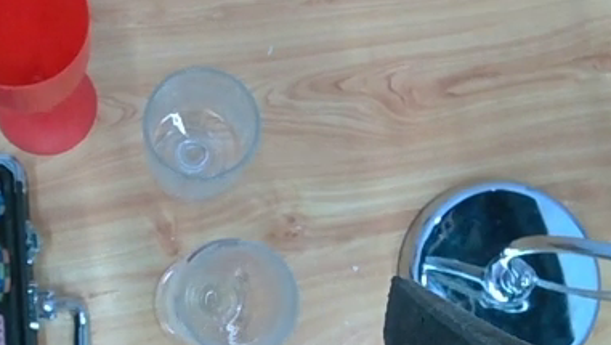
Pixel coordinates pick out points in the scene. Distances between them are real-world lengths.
Determine the distance from the point at column 390, row 36 to the point at column 539, row 76. Tell me briefly. Close to 122 mm.
Estimate the distance that separates the point at column 185, row 29 and the point at column 481, row 121. Tell me briefly. Around 237 mm, point to point.
which one is more distant the point at column 165, row 98 or the point at column 185, row 29
Tell me briefly. I think the point at column 185, row 29.
